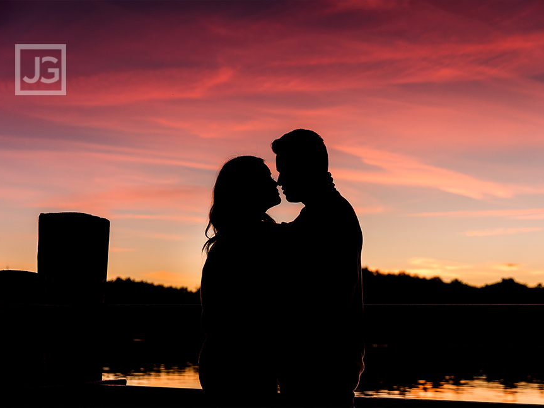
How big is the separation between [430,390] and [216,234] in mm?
42283

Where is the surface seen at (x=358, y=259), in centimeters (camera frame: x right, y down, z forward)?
(36, 23, 217)

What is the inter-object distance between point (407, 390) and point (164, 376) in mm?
18635

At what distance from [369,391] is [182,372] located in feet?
63.4

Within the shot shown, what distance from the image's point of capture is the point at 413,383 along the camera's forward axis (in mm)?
42874

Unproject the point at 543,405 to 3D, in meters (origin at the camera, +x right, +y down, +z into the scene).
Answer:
(1.21, 0.89, 2.32)

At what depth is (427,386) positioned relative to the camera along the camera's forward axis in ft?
139

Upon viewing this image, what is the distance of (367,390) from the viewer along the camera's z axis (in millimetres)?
37471

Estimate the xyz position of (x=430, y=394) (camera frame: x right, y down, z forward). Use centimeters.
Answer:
(1132, 1357, 3735)

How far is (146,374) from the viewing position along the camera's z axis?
40855 millimetres

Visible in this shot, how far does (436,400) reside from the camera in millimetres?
2600

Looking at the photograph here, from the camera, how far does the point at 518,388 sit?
147 ft

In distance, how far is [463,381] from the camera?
4985cm

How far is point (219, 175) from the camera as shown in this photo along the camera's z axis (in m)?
2.36

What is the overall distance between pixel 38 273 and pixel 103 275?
422 mm

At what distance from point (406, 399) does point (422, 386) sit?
42324 mm

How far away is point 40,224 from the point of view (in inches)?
138
